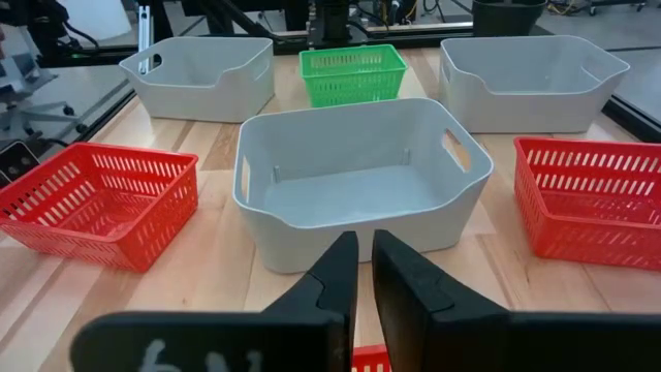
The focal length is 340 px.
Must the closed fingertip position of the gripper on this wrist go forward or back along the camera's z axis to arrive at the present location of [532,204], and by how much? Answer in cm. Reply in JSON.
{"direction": "forward", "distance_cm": 17.7}

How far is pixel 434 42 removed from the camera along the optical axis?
717 mm

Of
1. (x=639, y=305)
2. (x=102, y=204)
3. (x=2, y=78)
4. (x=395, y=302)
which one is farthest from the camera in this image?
(x=2, y=78)

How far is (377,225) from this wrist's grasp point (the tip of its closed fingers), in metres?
0.152

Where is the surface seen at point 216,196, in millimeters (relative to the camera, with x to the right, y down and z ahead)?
(-134, 10, 385)

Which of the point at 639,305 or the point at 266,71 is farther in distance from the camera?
the point at 266,71

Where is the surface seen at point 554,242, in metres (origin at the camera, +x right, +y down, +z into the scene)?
(0.182, 0.045, 0.273)

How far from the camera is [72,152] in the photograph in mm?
332

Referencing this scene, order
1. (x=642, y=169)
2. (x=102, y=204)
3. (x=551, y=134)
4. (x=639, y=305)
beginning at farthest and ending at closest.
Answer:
(x=551, y=134)
(x=102, y=204)
(x=642, y=169)
(x=639, y=305)

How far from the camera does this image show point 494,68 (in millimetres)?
511

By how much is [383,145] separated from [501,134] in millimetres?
185

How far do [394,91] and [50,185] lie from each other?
43.8 centimetres

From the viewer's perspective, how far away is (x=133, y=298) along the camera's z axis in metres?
0.289

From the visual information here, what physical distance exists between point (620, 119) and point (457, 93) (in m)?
0.231

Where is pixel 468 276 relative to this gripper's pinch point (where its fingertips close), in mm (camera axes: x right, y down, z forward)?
(106, 58, 177)

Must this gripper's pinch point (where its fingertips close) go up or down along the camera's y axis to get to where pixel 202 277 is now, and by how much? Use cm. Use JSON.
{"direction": "down", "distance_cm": 6.3}

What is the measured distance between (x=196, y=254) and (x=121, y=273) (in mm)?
68

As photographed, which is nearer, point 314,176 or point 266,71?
point 314,176

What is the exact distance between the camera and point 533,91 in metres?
0.530

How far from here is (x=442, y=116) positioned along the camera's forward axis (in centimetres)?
32.7

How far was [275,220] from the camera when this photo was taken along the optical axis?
9.56 inches

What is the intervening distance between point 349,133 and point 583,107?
298 mm

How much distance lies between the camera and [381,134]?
0.367 m

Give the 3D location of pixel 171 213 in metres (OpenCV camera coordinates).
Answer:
(-0.154, 0.024, 0.319)

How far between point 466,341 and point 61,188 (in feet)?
1.304

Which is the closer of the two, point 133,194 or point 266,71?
point 133,194

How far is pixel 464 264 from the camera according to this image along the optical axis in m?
0.299
